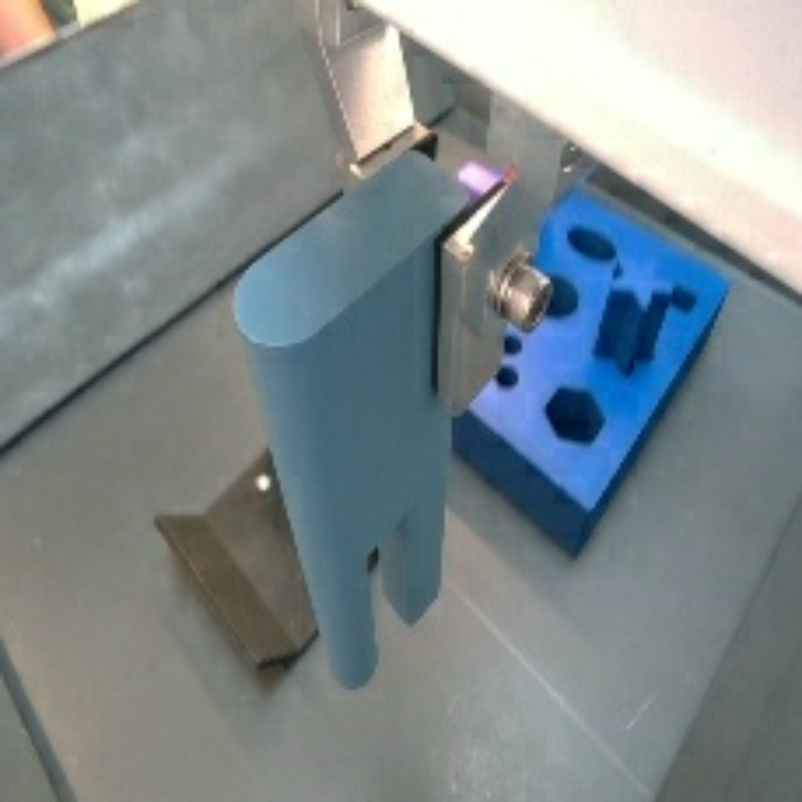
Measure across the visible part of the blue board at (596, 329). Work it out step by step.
True size ≈ 23.2 cm
Edges: (501, 493), (651, 236)
Apparent size = √((651 − 501)² + (493 − 236)²) = 298 px
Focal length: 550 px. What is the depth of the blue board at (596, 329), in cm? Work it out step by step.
Distance = focal length × true size ÷ apparent size = 550 × 23.2 ÷ 298 = 42.8 cm
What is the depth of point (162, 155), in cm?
52.8
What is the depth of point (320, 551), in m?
0.15
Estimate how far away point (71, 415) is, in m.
0.48
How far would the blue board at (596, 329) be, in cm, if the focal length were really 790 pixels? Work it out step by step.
Distance = focal length × true size ÷ apparent size = 790 × 23.2 ÷ 298 = 61.5 cm
